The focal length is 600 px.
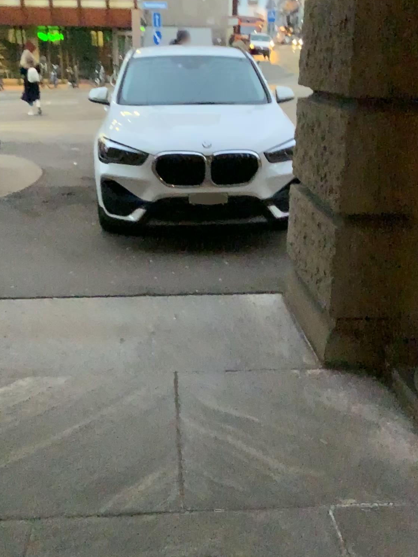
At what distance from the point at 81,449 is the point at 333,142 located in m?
1.73

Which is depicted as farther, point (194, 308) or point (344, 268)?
point (194, 308)

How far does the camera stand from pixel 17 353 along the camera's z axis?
3.10m

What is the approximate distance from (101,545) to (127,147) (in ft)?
11.2

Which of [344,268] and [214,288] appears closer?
[344,268]

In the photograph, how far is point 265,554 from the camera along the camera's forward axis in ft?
6.11

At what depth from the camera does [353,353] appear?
2.97 metres

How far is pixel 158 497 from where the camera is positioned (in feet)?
6.85

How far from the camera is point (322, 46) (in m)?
2.86

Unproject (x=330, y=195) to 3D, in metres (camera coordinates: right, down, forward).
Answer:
(0.57, -0.39, 2.80)

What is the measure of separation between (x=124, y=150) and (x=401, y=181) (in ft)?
8.62

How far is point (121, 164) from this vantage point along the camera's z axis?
4.77m

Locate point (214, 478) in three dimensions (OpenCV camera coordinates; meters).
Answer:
(0.02, 0.72, 2.19)

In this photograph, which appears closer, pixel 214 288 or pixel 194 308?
pixel 194 308

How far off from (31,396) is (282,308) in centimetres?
164

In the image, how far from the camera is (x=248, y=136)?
186 inches

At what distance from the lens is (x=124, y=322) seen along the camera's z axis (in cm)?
351

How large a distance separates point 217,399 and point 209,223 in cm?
246

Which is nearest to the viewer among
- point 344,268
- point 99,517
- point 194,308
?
point 99,517

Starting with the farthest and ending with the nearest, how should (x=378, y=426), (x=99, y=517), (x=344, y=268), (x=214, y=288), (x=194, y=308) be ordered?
1. (x=214, y=288)
2. (x=194, y=308)
3. (x=344, y=268)
4. (x=378, y=426)
5. (x=99, y=517)

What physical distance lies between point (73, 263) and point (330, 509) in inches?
118

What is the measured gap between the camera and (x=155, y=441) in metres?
2.40

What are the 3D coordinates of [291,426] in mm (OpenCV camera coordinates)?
(340, 615, 2506)
